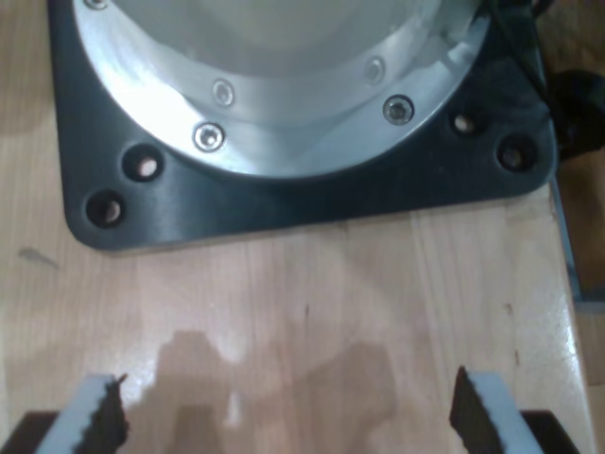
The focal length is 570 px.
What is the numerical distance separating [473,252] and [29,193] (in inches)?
5.32

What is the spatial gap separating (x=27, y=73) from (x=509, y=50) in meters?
0.148

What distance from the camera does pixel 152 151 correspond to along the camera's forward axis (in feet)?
0.574

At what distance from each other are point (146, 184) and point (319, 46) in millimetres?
67

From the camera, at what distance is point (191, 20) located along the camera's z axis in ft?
0.442

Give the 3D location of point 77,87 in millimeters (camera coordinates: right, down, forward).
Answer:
(-68, -43, 175)

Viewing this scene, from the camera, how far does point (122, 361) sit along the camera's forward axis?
0.561ft

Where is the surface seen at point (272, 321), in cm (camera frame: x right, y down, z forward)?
(-0.9, 2.7, 17.1)

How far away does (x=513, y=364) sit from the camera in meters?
0.168

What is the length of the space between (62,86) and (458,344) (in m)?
0.140

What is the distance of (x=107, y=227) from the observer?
0.562 ft

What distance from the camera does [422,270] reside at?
171 millimetres

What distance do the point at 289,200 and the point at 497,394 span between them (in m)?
0.078

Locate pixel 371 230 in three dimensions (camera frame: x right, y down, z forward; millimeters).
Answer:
(20, 0, 173)

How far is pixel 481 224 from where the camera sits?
172 mm

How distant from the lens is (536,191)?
6.79 inches

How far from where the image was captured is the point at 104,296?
0.173m
